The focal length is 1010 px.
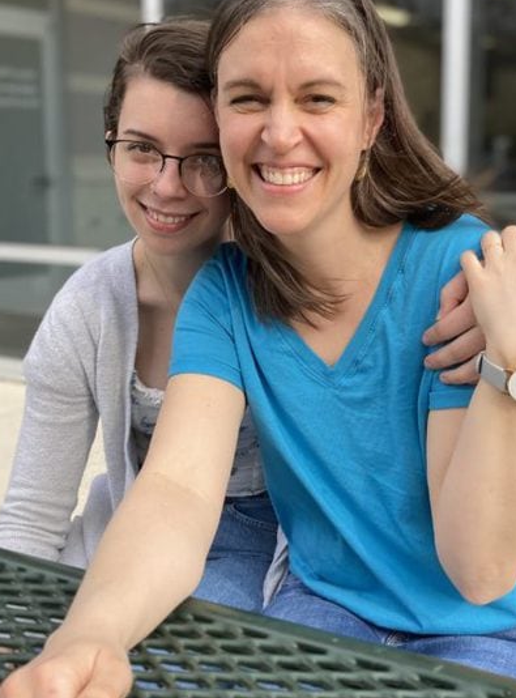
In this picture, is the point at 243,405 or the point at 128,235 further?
the point at 128,235

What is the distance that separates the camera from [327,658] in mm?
963

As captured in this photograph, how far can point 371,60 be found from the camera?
1346 mm

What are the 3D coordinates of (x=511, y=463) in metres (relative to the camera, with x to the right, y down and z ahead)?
(0.30, 0.13, 1.17)

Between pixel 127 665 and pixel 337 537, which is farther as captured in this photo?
pixel 337 537

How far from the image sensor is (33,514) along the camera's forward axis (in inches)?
62.9

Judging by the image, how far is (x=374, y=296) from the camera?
4.66ft

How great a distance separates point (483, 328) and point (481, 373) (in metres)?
0.05

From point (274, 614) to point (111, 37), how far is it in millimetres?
5027

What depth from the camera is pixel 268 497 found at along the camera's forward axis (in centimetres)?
166

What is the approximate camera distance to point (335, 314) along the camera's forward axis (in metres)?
1.44

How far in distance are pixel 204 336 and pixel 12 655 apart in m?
0.55

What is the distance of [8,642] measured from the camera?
3.29ft

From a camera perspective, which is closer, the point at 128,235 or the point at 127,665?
the point at 127,665

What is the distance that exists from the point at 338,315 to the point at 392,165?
9.0 inches

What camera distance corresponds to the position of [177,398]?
134 centimetres

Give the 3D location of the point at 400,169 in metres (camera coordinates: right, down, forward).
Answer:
(0.20, -0.26, 1.44)

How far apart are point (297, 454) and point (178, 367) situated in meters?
0.20

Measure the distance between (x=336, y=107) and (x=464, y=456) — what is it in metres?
0.48

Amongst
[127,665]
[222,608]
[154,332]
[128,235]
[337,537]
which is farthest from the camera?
[128,235]

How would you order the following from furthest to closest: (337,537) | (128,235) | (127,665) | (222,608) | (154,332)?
(128,235), (154,332), (337,537), (222,608), (127,665)

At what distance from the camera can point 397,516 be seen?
136cm

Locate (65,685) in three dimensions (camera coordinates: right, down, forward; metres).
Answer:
(-0.16, 0.28, 0.83)
